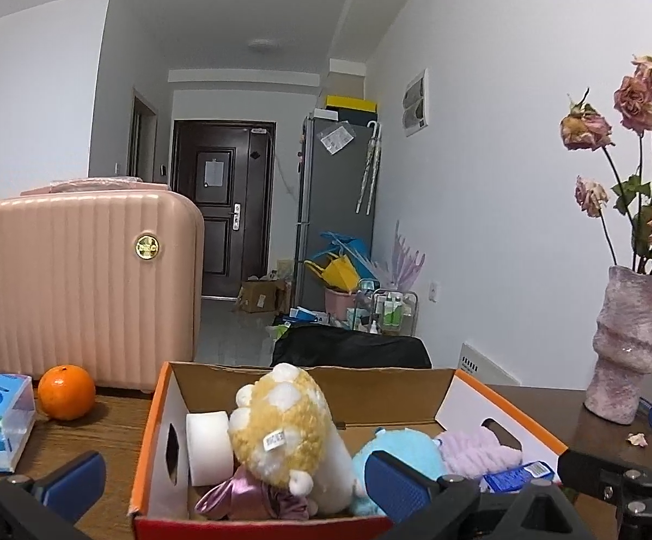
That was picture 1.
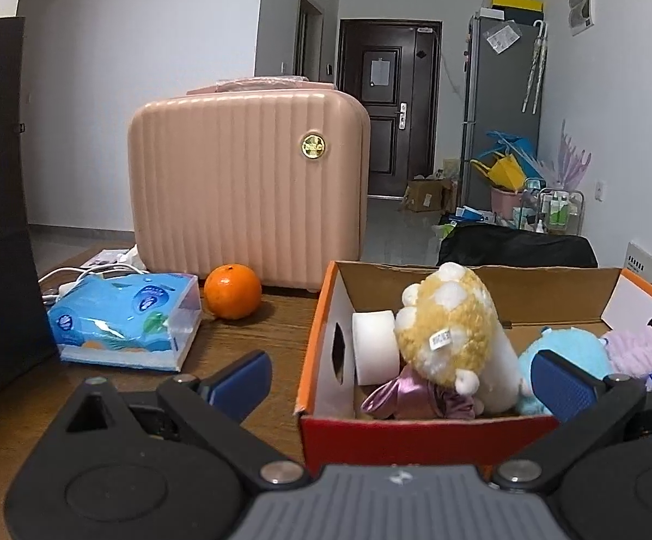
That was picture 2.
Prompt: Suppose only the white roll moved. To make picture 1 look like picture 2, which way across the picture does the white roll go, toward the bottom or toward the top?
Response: Toward the top

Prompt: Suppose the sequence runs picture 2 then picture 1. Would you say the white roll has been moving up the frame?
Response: No

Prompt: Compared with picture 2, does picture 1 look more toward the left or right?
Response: Right

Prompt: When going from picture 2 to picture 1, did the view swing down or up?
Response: Up

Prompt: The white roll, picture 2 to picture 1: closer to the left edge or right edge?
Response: Left edge

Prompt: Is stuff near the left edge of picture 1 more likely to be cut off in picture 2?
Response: No

